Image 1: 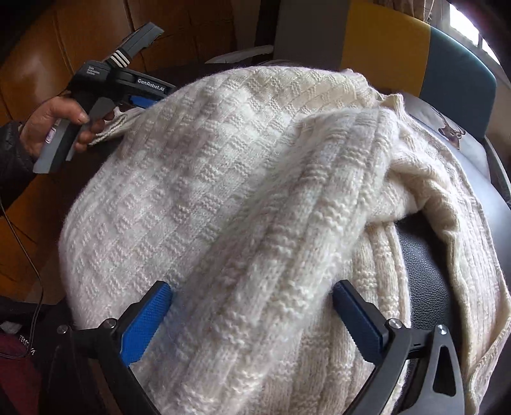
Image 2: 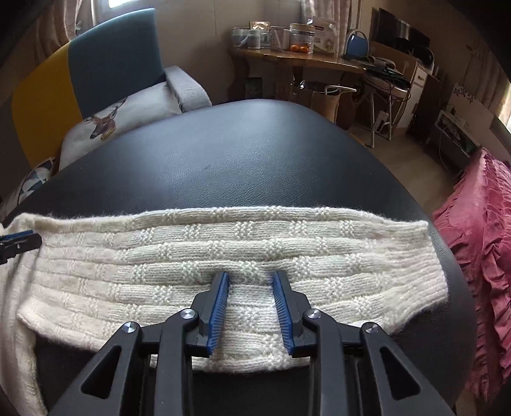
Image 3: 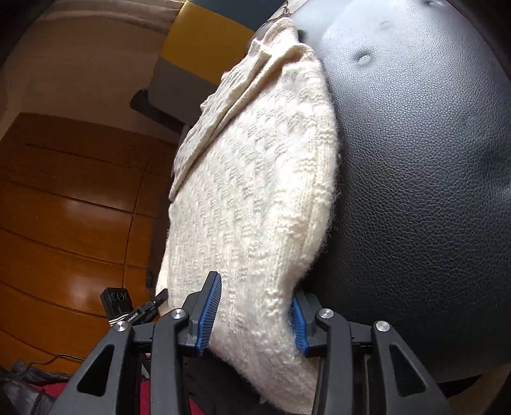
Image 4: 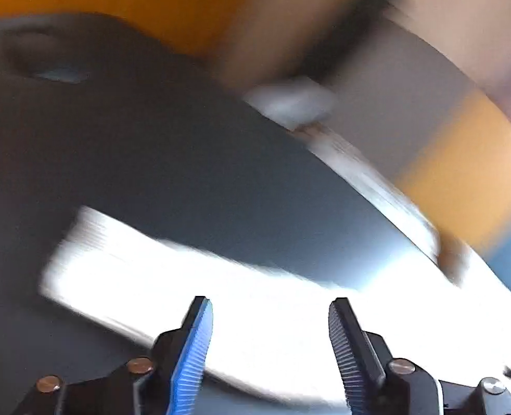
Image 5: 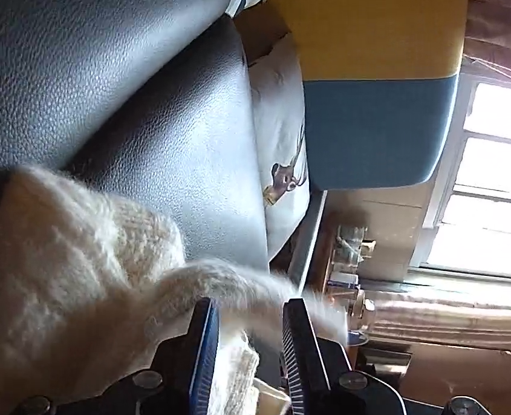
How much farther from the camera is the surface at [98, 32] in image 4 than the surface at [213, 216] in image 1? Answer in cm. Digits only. 30.9
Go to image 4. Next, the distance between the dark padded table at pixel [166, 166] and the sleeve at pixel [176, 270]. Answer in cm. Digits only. 11.7
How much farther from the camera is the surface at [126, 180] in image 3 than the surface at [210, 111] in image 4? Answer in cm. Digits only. 87.6
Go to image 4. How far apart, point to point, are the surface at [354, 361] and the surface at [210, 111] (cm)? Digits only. 39.1
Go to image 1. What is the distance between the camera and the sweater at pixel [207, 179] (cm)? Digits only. 13.3
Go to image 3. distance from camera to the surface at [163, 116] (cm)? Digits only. 113.3
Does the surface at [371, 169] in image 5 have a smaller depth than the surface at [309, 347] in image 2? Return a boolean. false
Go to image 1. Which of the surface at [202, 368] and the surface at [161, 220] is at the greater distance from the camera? surface at [161, 220]
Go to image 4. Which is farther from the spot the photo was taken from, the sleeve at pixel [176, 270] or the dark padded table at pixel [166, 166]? dark padded table
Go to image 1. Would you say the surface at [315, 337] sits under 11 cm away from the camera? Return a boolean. true
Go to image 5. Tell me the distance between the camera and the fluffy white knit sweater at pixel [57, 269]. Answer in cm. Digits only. 10.7
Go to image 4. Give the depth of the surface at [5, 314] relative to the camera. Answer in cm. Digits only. 13.7
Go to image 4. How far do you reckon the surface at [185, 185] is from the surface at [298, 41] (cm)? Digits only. 92.8
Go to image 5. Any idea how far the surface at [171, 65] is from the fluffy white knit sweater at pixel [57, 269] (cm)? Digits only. 15.0
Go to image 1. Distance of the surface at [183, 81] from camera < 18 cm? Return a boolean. false
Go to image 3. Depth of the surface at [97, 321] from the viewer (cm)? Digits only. 87.5
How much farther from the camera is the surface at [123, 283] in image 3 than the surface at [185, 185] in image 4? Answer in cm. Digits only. 78.9
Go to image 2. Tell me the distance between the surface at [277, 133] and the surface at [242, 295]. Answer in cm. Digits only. 19.2
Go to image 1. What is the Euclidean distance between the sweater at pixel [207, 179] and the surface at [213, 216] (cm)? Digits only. 3.2
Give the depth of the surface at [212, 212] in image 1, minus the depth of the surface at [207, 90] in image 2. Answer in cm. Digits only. -79.8
